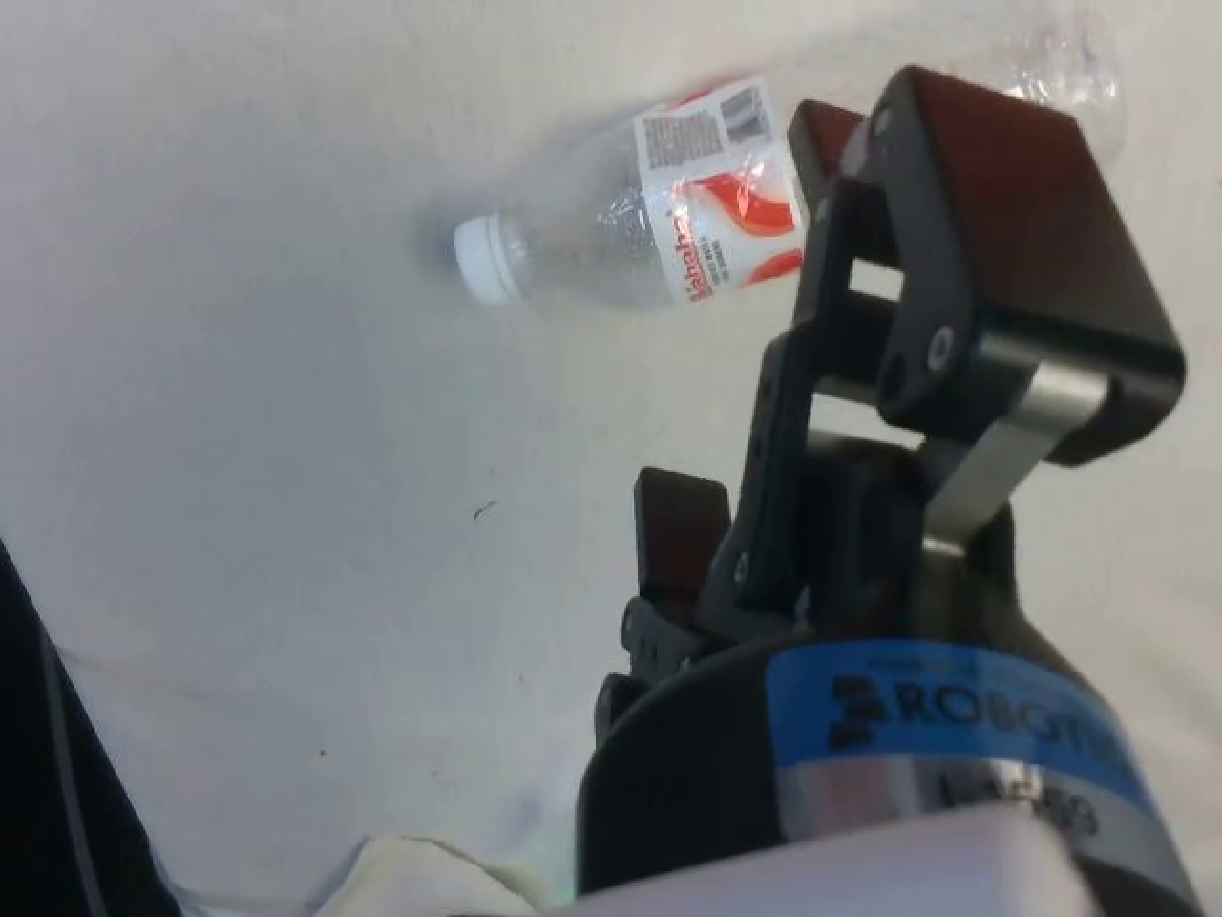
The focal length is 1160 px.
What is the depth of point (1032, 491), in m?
0.555
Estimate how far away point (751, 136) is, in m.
0.383
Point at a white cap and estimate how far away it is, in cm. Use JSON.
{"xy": [478, 239], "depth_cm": 41.6}
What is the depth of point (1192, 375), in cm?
51.5
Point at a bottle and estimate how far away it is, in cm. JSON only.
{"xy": [673, 209], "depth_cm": 38.3}
